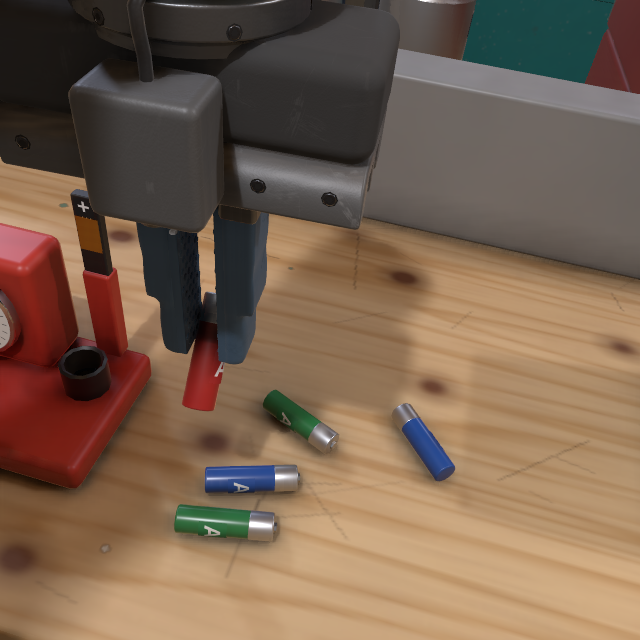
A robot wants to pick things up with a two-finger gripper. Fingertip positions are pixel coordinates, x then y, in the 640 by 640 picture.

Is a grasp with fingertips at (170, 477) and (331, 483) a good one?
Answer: Yes

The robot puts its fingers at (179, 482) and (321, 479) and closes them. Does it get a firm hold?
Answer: Yes

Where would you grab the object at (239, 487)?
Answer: [[175, 475], [328, 488]]

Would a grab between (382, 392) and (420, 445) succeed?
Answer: No

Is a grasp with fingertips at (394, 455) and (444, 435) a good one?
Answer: Yes

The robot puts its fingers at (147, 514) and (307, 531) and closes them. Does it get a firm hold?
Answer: Yes

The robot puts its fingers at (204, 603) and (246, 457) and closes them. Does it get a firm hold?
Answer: No

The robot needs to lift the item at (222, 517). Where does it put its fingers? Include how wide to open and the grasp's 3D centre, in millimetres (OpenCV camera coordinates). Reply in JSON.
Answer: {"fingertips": [[151, 526], [300, 529]], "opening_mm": 75, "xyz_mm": [-47, 105, 311]}

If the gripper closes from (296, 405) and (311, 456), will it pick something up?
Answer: No

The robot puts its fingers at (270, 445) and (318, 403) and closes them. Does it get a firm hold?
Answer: Yes

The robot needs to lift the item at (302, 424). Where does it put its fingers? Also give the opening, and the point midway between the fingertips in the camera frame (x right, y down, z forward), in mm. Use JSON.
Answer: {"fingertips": [[278, 444], [318, 409]], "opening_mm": 36, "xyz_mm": [-12, 63, 364]}

